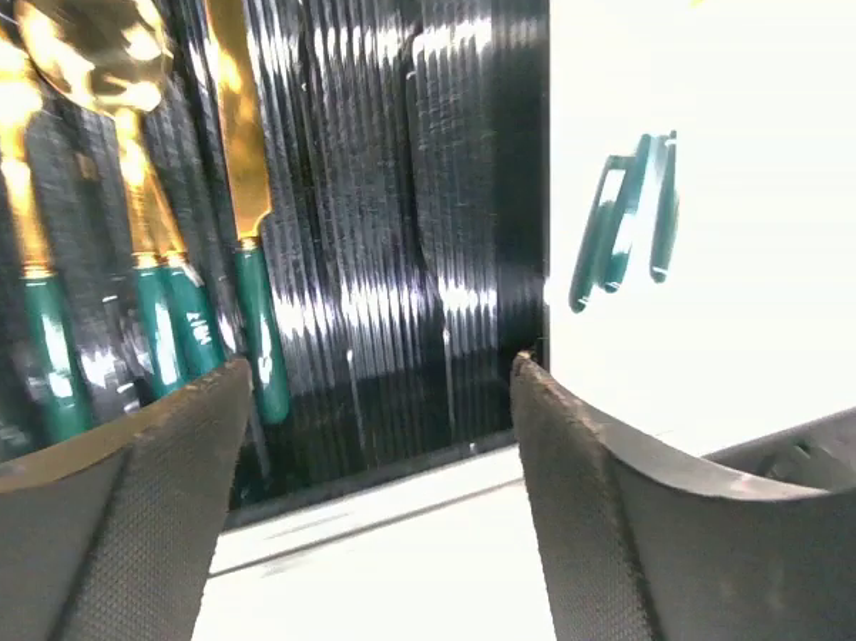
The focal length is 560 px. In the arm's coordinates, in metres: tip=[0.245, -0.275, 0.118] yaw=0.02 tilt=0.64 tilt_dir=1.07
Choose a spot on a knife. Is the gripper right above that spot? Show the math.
Knife: at (237, 128)
Spot straight below the gripper: (303, 266)
Gap right in the image ≈ -0.023 m
Gap up in the image ≈ 0.057 m
Image right, in the arm's axes = (cos(yaw), sin(yaw)) = (cos(0.02), sin(0.02)) = (1.000, 0.020)
Image up, in the arm's axes = (-sin(yaw), cos(yaw)) = (-0.020, 1.000)
Move = gap right * image right + gap up * image up = -0.023 * (1.000, 0.020) + 0.057 * (-0.020, 1.000) = (-0.024, 0.057) m
Target = tip + move = (0.245, -0.275) + (-0.024, 0.057) = (0.221, -0.218) m
Distance to move = sqrt((-0.024)^2 + 0.057^2) = 0.062 m
Lined up (within 0.02 m)? 0.062 >= 0.02, so no
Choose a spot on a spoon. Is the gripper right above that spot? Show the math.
Spoon: at (94, 29)
Spot straight below the gripper: (303, 266)
Gap right in the image ≈ -0.064 m
Gap up in the image ≈ 0.088 m
Image right, in the arm's axes = (cos(yaw), sin(yaw)) = (cos(0.02), sin(0.02)) = (1.000, 0.020)
Image up, in the arm's axes = (-sin(yaw), cos(yaw)) = (-0.020, 1.000)
Move = gap right * image right + gap up * image up = -0.064 * (1.000, 0.020) + 0.088 * (-0.020, 1.000) = (-0.066, 0.087) m
Target = tip + move = (0.245, -0.275) + (-0.066, 0.087) = (0.179, -0.188) m
Distance to move = sqrt((-0.066)^2 + 0.087^2) = 0.109 m
Lined up (within 0.02 m)? 0.109 >= 0.02, so no
